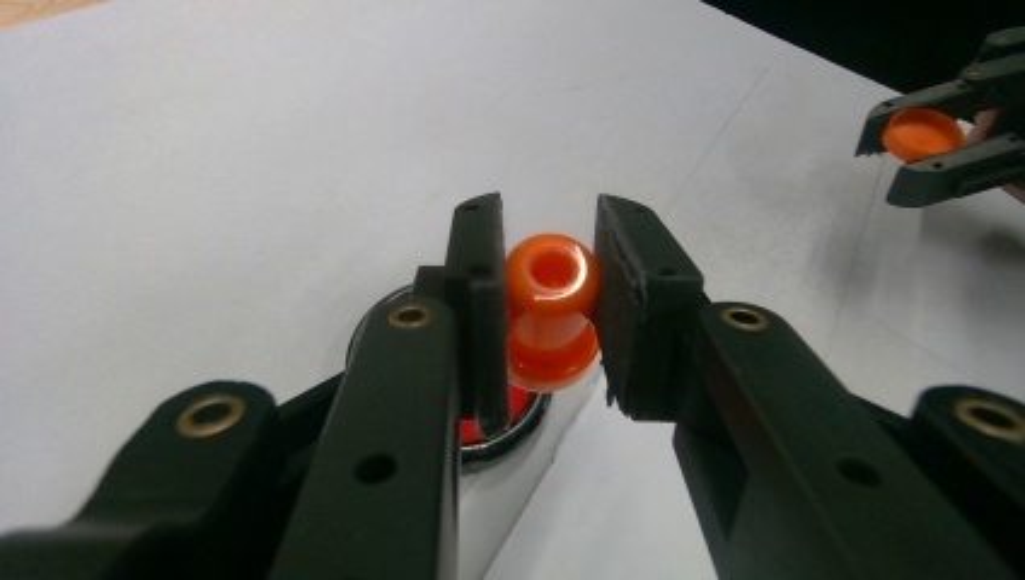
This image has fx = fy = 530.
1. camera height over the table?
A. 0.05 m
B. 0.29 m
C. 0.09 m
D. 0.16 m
D
